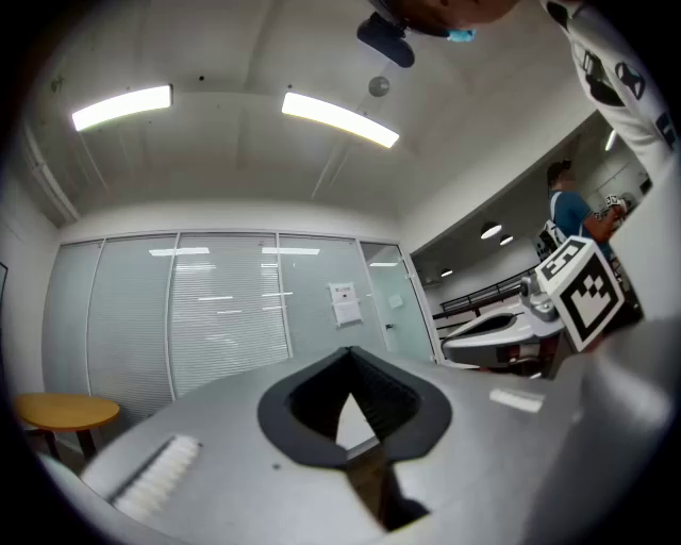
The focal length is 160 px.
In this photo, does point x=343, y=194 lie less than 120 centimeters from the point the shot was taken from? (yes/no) no
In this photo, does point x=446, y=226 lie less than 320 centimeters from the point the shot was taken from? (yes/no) yes
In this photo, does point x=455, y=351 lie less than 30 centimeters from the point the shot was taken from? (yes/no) yes
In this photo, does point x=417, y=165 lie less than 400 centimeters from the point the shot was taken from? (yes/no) yes
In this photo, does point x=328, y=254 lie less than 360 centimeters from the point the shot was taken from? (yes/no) yes
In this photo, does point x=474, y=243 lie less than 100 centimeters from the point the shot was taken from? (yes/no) no
